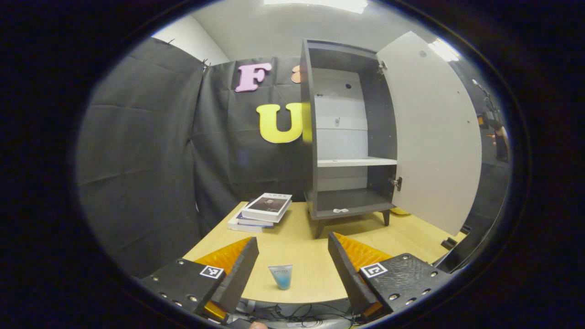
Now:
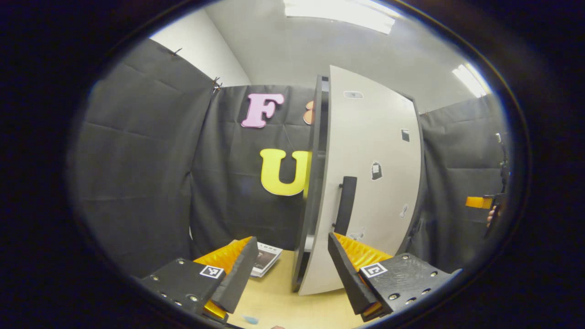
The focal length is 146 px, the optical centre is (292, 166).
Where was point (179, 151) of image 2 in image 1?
[179, 120]
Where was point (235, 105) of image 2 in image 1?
[227, 76]
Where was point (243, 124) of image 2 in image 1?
[237, 90]
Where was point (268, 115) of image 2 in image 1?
[259, 79]
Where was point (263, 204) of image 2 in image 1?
[265, 155]
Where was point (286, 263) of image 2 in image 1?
[298, 213]
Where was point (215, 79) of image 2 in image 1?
[204, 61]
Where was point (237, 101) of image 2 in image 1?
[228, 73]
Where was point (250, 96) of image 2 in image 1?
[240, 67]
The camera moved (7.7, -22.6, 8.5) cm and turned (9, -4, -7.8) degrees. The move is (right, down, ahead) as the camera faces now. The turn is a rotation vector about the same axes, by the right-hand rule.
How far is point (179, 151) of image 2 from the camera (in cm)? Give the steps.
Match in image 1: (179, 120)
Lens distortion: too large to triangulate
Depth by eye ≈ 77.3 cm
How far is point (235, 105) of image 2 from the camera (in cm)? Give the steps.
Match in image 1: (227, 76)
Lens distortion: too large to triangulate
Depth by eye ≈ 100.3 cm
